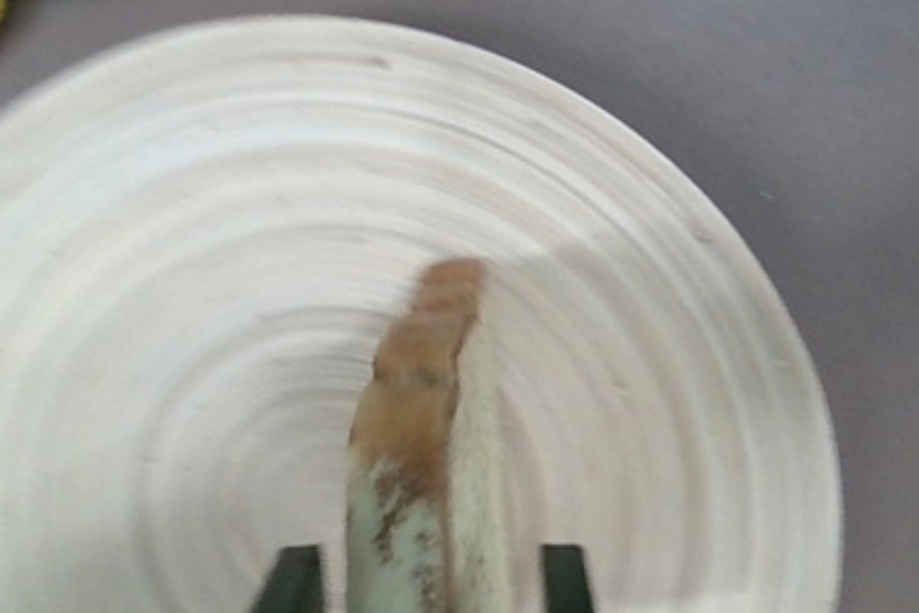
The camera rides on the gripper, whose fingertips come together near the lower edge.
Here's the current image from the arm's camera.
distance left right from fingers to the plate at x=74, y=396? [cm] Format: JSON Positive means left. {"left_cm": 11.8}
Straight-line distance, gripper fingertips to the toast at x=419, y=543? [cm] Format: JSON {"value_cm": 2.8}
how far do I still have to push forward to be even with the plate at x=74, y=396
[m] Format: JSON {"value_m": 0.132}
